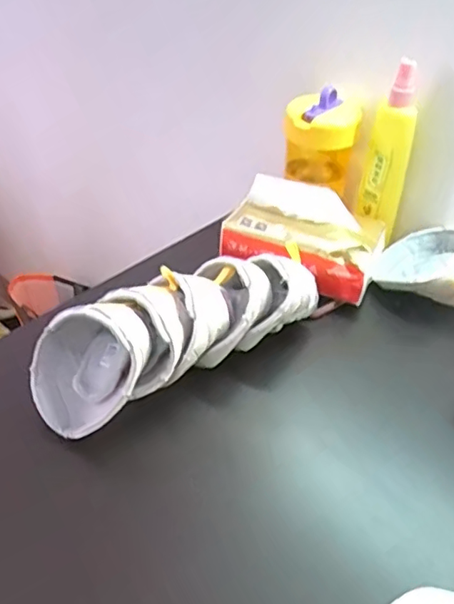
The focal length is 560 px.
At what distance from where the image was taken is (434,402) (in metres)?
0.497

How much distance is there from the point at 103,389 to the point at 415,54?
535 millimetres

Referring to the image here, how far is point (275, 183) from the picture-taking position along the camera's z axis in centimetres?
60.3

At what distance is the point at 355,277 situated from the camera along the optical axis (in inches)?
21.91

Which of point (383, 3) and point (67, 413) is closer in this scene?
point (67, 413)

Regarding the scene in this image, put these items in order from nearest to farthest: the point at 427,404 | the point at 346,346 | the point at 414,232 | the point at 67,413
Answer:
the point at 67,413
the point at 427,404
the point at 346,346
the point at 414,232

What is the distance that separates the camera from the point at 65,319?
1.486 feet

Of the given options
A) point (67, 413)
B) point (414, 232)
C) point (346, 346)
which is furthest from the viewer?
point (414, 232)

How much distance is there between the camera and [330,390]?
499mm

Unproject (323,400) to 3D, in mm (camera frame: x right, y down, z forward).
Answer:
(84, 86, 491)

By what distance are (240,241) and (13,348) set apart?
0.244 m

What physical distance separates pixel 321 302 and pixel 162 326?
0.182m

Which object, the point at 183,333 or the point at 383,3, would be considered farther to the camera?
the point at 383,3

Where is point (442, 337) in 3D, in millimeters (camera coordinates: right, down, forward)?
(214, 36, 558)

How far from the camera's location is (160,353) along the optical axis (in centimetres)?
46.1

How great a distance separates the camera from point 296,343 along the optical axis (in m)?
0.537

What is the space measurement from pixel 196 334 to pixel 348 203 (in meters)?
0.293

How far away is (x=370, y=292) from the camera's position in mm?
597

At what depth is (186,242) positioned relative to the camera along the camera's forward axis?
0.679 meters

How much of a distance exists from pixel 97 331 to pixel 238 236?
18.4 cm

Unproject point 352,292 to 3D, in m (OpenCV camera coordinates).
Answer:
(0.125, -0.010, 0.561)

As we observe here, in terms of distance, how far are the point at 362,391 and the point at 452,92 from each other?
1.028 ft

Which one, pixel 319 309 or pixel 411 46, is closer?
pixel 319 309
